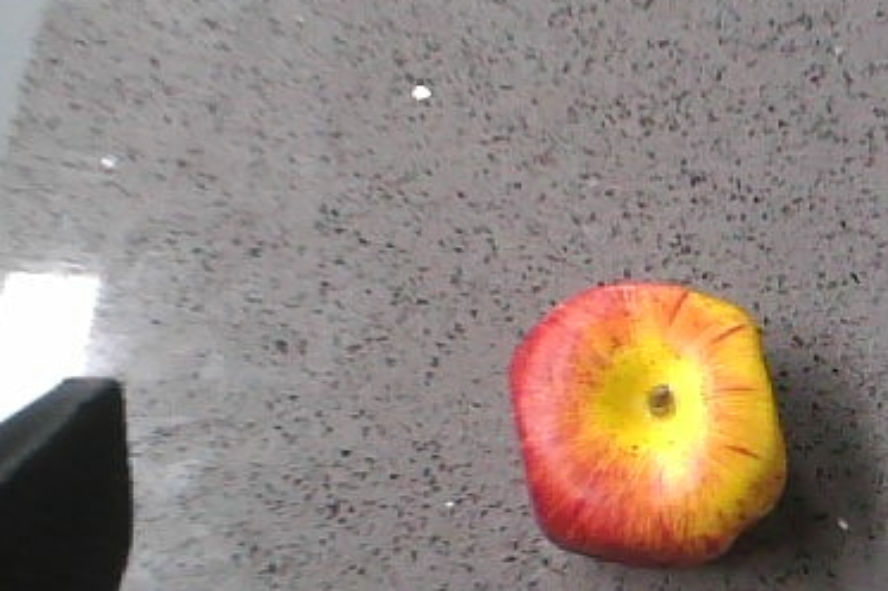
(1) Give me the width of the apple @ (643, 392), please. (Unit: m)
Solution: 0.058 m.
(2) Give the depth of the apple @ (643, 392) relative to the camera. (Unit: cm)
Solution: 27.3 cm.
